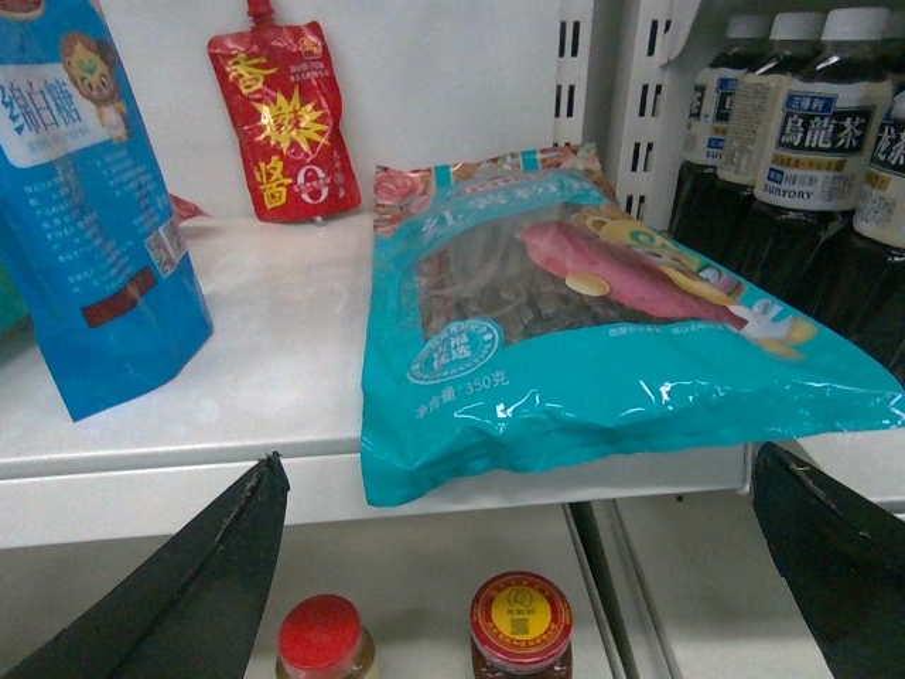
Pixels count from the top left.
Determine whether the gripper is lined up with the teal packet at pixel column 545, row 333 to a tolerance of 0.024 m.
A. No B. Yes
A
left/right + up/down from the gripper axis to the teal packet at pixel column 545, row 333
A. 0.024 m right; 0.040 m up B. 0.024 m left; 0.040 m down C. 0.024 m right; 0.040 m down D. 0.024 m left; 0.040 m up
C
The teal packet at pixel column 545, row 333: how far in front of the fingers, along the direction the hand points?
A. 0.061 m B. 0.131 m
B
